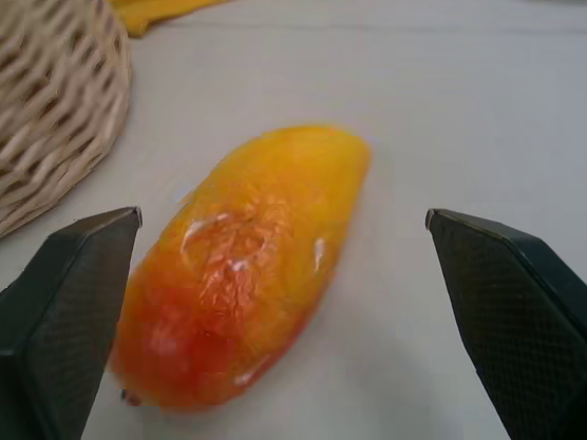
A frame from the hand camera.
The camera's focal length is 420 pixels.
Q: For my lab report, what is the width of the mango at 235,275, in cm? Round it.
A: 5 cm
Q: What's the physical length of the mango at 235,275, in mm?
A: 108 mm
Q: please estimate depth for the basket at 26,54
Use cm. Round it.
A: 15 cm
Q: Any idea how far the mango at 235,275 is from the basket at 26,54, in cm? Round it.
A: 11 cm
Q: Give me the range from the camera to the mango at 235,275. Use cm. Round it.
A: 12 cm
